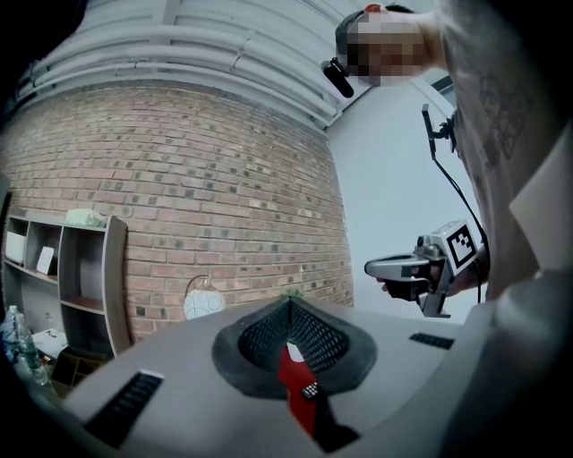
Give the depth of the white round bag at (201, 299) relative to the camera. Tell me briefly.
Depth: 325 millimeters.

